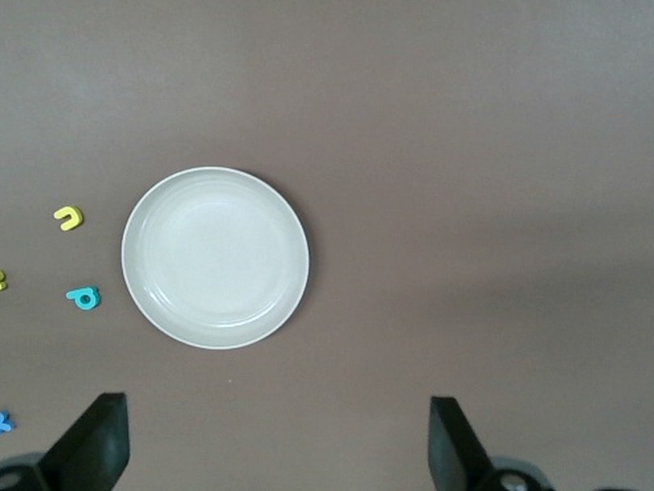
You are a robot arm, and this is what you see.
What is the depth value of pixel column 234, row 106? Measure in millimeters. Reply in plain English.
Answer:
Seen from the camera, pixel column 234, row 106 lies at a depth of 527mm.
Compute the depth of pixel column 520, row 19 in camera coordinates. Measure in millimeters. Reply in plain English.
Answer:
From the lens, pixel column 520, row 19 is about 509mm away.
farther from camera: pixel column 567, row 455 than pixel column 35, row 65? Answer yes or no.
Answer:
Yes
